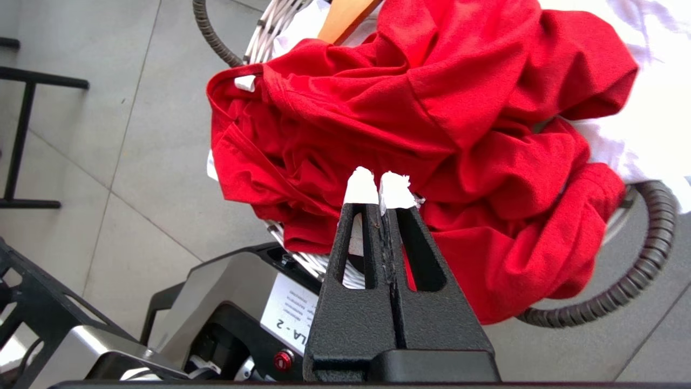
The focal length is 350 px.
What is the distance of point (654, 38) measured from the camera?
0.203m

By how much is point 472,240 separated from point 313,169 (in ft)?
0.422

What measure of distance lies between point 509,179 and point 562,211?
0.116 ft

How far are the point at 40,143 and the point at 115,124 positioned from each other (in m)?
0.491

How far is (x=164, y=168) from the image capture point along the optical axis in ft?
3.276

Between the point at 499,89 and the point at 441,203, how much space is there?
0.282ft

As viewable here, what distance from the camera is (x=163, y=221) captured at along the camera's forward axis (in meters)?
1.010

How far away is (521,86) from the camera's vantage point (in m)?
0.203

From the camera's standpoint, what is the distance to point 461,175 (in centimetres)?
21.9

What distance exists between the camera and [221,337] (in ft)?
1.748

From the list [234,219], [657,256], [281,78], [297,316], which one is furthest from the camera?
[234,219]

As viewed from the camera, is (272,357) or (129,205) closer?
(272,357)

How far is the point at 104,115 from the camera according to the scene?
1094 millimetres

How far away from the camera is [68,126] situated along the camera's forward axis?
1200mm

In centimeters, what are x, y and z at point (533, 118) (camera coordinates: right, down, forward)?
(11.1, -4.4, 20.5)

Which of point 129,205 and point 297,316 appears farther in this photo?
point 129,205

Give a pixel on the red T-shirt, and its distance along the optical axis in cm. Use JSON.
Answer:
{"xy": [432, 119], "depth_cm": 19.8}

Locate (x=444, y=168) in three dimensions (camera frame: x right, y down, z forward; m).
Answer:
(0.066, -0.017, 0.231)
